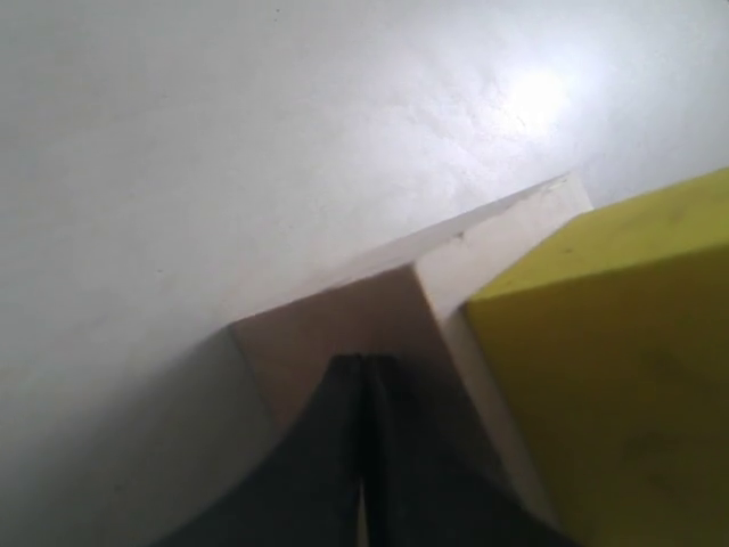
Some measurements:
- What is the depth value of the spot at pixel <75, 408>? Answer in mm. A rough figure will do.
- That's 140mm.
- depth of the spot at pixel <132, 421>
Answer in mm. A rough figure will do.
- Maybe 147mm.
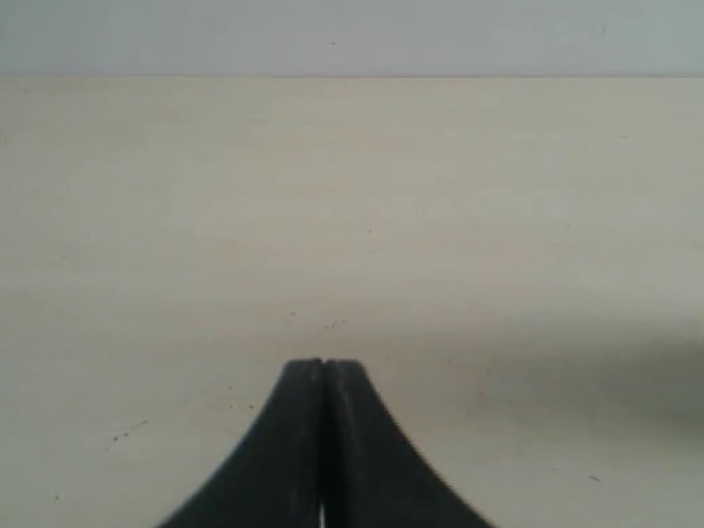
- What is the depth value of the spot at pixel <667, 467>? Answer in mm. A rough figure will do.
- That's 313mm.
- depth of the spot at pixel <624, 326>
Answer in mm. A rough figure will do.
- Maybe 384mm.
